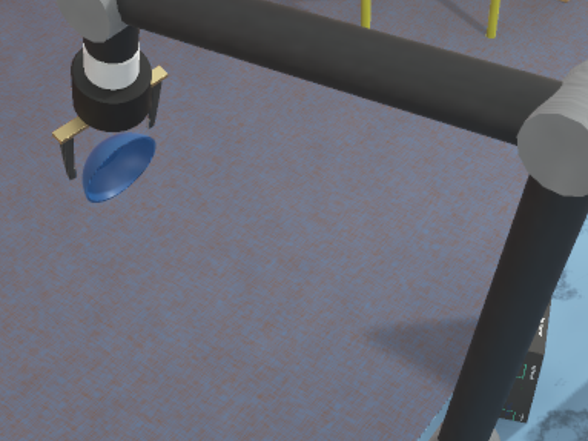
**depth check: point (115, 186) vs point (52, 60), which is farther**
point (52, 60)

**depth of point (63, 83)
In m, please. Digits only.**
2.79

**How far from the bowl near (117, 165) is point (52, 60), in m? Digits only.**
1.87

